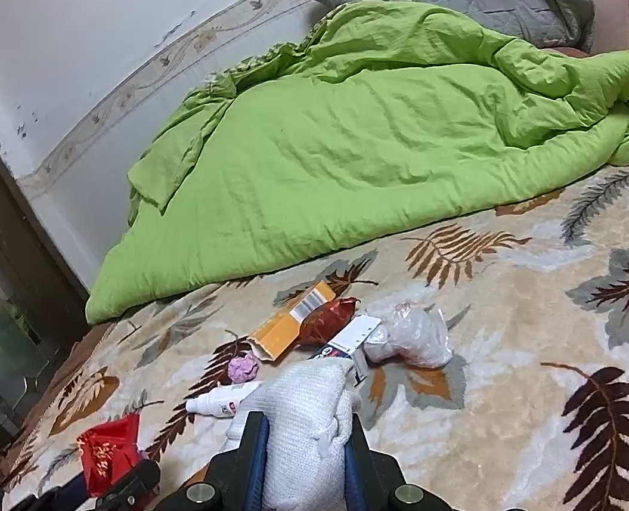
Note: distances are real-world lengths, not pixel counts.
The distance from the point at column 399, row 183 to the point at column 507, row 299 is 315 mm.
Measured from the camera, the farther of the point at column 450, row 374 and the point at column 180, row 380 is the point at column 180, row 380.
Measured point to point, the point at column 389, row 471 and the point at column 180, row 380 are 376 mm apart.
